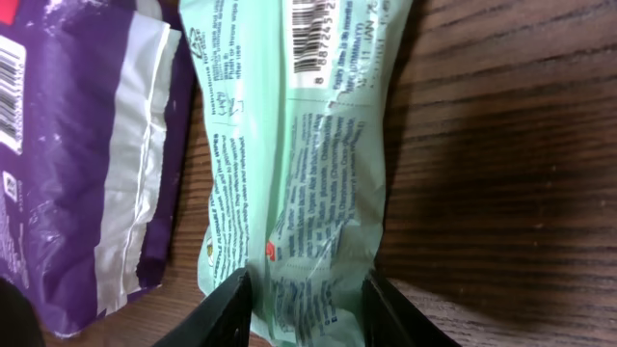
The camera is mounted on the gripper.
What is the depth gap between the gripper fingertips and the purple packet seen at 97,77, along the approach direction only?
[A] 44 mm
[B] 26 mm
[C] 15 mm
[B] 26 mm

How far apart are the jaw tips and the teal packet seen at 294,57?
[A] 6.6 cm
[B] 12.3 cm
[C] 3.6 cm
[A] 6.6 cm

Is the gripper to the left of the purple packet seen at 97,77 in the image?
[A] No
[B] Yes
[A] No

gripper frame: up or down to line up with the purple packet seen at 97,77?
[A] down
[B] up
[B] up

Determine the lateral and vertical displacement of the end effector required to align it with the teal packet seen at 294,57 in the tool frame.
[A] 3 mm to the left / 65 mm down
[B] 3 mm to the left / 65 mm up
[B] 3 mm to the left / 65 mm up

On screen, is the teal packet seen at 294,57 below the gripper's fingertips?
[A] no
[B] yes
[A] no

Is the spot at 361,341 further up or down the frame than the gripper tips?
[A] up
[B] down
[B] down

